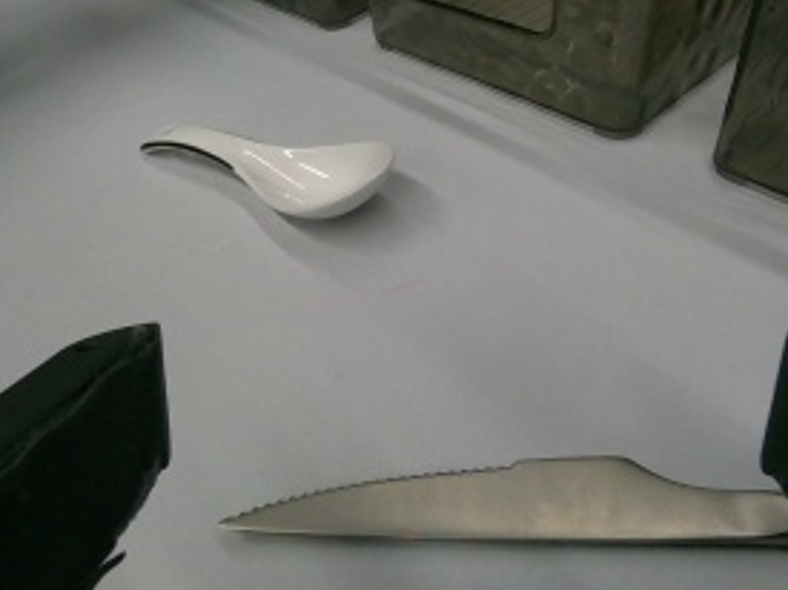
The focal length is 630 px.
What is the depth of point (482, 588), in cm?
13.3
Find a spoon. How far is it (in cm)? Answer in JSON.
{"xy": [313, 181], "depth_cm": 22.3}
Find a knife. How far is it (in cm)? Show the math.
Location: (568, 499)
Edge pixels: (528, 538), (530, 461)
Size in the image = √((530 - 528)² + (538 - 461)²) = 77 px
Actual size ≈ 1.8 cm
Distance = focal length · actual size / size in the image = 630 · 1.8 / 77 = 14.7 cm
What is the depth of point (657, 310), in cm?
17.7
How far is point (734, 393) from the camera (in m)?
0.156
